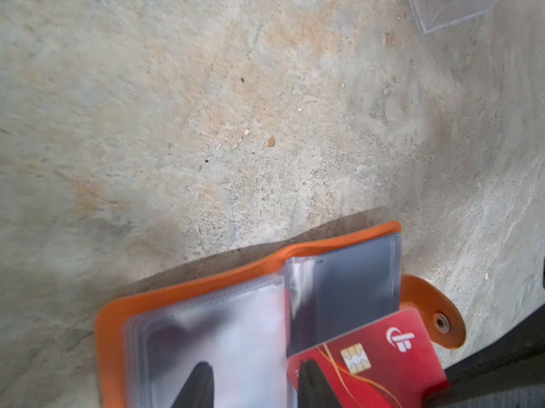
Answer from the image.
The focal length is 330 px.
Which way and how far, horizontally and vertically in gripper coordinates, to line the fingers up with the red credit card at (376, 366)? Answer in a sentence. It's 5.0 centimeters to the right and 3.0 centimeters down.
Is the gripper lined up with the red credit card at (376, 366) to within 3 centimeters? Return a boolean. false
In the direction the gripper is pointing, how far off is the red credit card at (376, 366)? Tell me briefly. About 2.6 centimeters, forward only.
